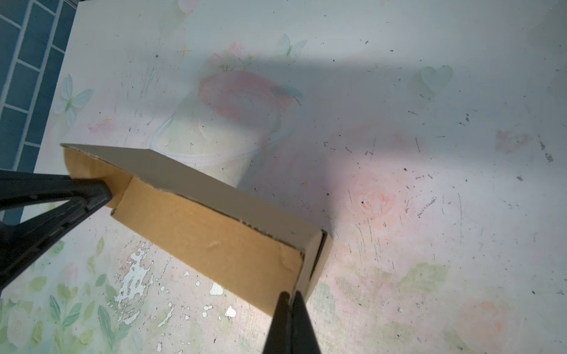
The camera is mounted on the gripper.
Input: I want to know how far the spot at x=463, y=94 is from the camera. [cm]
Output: 24.1
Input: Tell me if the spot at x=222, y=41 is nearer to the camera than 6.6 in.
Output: No.
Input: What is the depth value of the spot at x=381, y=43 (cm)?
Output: 27.8
